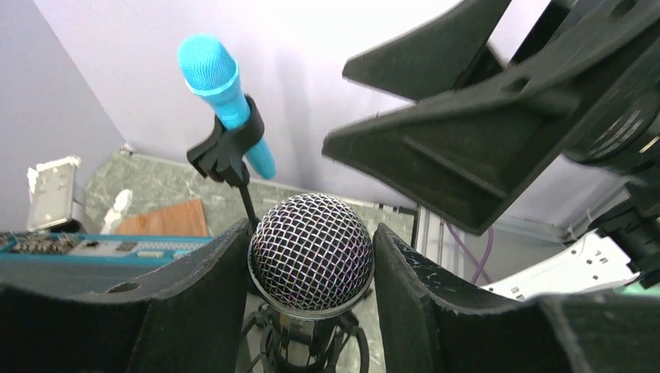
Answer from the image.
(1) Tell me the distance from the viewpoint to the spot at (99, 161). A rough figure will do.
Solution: About 75 centimeters
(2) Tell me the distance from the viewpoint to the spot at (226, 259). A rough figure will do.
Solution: About 10 centimeters
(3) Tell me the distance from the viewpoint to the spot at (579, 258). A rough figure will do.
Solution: About 39 centimeters
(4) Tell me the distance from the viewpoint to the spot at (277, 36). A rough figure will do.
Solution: About 51 centimeters
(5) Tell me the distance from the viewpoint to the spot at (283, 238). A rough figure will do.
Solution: About 12 centimeters
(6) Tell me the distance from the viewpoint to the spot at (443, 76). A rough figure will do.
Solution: About 22 centimeters
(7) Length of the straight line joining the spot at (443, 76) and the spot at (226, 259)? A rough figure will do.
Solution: About 18 centimeters
